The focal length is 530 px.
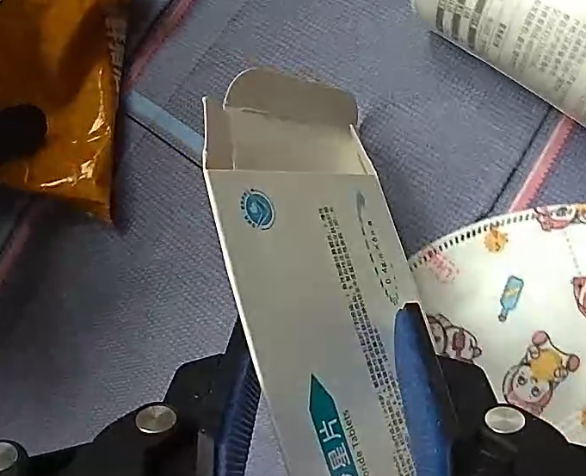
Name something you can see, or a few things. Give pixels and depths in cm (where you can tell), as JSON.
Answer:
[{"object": "printed face mask", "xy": [572, 324]}, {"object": "opened white medicine box", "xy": [314, 290], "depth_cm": 12.5}]

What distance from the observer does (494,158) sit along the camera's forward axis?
0.18 m

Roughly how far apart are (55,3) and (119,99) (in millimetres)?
54

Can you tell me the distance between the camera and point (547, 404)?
0.15m

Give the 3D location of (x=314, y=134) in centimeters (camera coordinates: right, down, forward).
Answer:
(0.7, -3.2, 16.2)

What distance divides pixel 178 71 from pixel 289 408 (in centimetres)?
15.8

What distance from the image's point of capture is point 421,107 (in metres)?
0.19

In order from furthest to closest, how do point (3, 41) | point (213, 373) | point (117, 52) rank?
point (117, 52) > point (3, 41) > point (213, 373)

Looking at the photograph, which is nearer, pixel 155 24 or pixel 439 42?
pixel 439 42

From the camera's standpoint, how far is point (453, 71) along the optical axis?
187mm

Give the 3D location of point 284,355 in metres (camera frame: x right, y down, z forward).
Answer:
(-0.002, 0.025, 0.112)

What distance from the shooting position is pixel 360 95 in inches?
7.66

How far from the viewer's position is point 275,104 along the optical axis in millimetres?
154

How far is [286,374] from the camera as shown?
110 mm

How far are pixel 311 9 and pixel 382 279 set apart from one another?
123 mm

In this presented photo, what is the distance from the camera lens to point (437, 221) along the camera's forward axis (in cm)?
18.1

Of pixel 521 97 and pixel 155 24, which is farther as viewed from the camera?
pixel 155 24

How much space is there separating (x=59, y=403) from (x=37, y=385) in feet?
0.05
